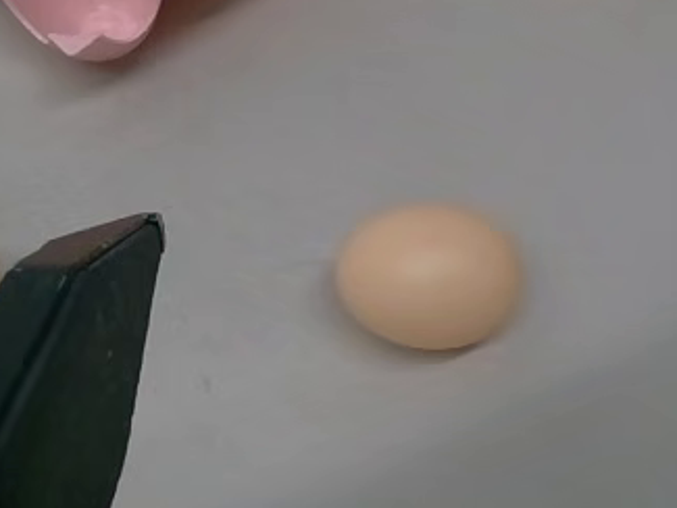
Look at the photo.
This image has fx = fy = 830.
What's the 3D distance point (442,123) to point (432,32)? A rough figure will do. Say it as you would aloud.

four centimetres

Judging from the image, how far is point (248,492) from point (330,409)? A rough figure will do. Say it as you would aloud.

three centimetres

what is distance of point (301,425) to the camera
A rough figure will do. Say it as you would aloud.

twenty-one centimetres

